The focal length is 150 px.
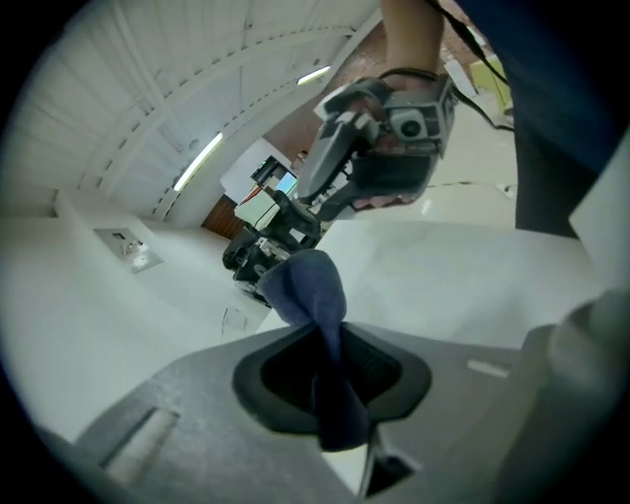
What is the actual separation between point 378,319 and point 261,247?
2080 millimetres

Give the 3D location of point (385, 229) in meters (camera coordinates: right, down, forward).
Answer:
(0.132, -0.042, 0.293)

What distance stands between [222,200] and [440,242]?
5406 millimetres

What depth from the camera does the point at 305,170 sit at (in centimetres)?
12.6

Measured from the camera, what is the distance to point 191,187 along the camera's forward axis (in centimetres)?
235.1

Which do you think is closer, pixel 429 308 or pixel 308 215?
pixel 429 308

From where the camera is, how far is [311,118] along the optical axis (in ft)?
14.349

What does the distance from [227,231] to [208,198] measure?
6.458ft

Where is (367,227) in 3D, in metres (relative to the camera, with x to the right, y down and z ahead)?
(0.111, -0.053, 0.347)

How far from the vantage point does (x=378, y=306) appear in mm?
203

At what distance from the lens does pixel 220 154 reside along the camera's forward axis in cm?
246.7

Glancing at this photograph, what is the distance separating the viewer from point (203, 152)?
1.655 metres

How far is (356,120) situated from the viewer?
0.113m

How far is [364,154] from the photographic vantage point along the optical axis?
16.3cm

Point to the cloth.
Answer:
[311,286]

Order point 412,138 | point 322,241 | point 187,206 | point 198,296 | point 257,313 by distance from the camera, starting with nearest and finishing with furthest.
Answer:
point 412,138, point 322,241, point 198,296, point 257,313, point 187,206

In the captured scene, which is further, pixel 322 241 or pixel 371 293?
pixel 322 241

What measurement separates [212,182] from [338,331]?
3856 mm
